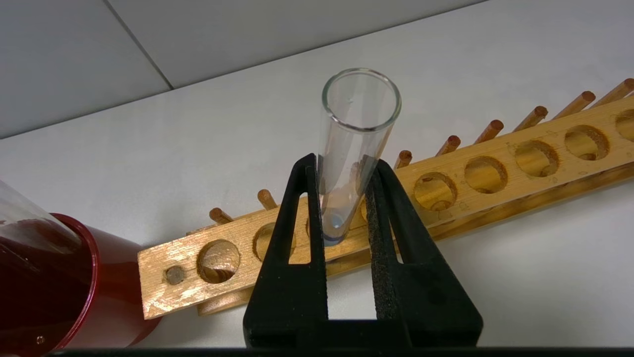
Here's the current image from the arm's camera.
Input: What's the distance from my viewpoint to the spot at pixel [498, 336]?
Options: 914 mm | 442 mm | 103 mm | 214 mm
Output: 214 mm
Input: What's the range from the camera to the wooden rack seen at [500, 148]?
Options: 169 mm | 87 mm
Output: 169 mm
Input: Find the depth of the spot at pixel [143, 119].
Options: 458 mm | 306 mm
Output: 306 mm
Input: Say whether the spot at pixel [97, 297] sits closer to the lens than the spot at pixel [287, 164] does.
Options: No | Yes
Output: Yes
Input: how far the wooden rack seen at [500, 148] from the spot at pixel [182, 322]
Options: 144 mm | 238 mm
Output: 238 mm
